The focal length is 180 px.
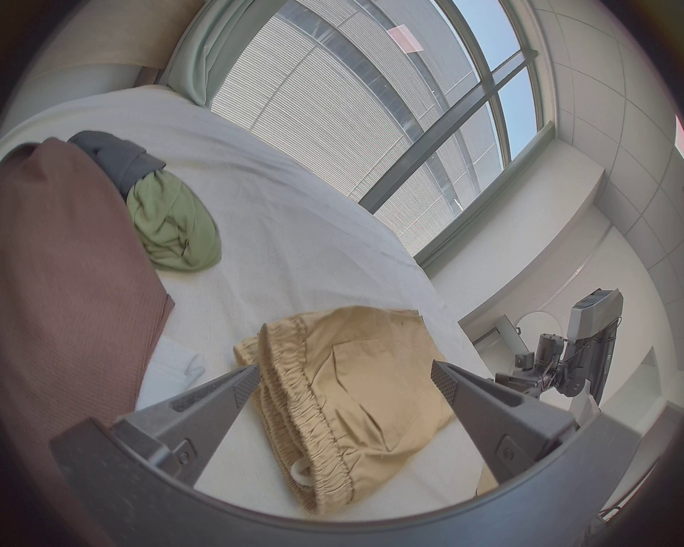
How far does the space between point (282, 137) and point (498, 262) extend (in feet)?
7.200

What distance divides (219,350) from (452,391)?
0.171 m

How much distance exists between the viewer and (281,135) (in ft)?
2.988

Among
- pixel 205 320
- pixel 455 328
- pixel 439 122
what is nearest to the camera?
pixel 205 320

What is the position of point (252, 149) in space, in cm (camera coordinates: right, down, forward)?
(-31.7, -44.0, 53.5)

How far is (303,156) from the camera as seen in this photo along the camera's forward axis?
1064mm

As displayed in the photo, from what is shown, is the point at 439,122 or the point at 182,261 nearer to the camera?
the point at 182,261

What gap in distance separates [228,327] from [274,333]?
6.7 cm

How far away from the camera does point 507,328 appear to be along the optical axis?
1619 mm

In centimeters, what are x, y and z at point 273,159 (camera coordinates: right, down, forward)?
(-26.1, -43.4, 61.0)

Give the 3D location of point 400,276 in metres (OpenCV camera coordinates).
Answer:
(0.228, 0.011, 0.703)

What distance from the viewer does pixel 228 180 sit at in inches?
12.10

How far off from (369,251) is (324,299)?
1.253 feet

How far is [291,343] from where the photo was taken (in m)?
0.132

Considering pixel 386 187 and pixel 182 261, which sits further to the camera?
pixel 386 187

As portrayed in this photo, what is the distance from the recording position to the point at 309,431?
9.7cm

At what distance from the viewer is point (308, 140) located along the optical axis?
99.1 cm

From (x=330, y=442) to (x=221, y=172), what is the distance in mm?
449

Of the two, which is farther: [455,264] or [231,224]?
[455,264]

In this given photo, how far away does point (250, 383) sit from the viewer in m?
0.079

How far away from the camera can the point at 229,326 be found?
0.156 metres

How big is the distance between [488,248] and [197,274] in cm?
228.4

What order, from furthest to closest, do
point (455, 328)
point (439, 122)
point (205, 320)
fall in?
point (439, 122) → point (455, 328) → point (205, 320)
